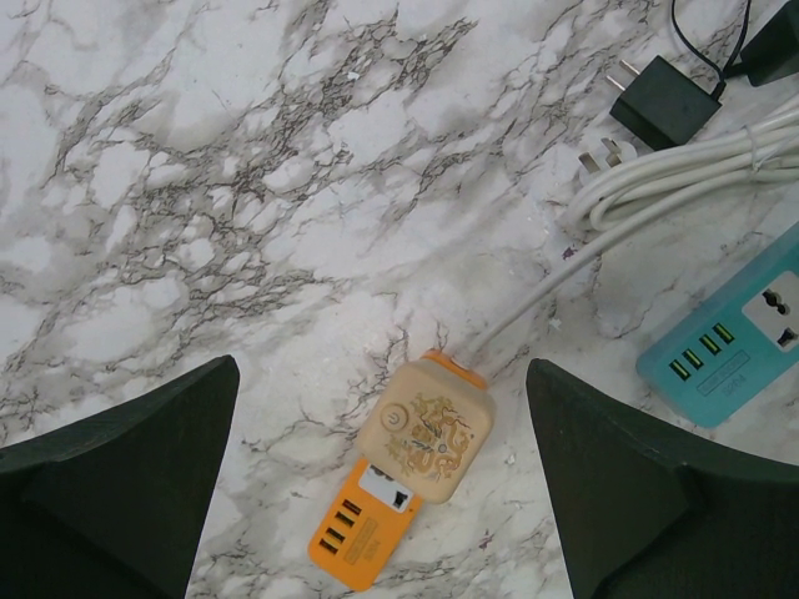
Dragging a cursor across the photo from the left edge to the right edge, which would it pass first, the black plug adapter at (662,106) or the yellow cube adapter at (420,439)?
the yellow cube adapter
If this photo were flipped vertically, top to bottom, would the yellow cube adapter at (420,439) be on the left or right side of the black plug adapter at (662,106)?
left
